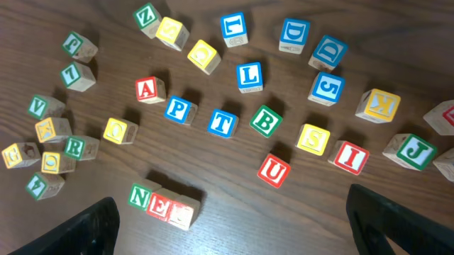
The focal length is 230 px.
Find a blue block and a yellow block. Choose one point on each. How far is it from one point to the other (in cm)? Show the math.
Blue block: pixel (223, 121), depth ≈ 28.7 cm
Yellow block: pixel (313, 141), depth ≈ 26.7 cm
Gap in the image plane ≈ 10.7 cm
Depth gap = 28.7 − 26.7 = 2.0 cm
Straight-line distance = √(gap in the image plane² + depth gap²) = √(10.7² + 2.0²) = 10.9 cm
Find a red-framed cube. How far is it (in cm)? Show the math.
Pixel: (274, 168)
Edges: (262, 164), (285, 177)
Apparent size = √((285 − 262)² + (177 − 164)²) = 26 px
Physical size ≈ 3.0 cm
Depth = focal length × physical size ÷ apparent size = 230 × 3.0 ÷ 26 = 26.5 cm
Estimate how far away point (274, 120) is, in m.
0.28
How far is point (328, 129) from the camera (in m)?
0.29
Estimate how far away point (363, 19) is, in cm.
29.1
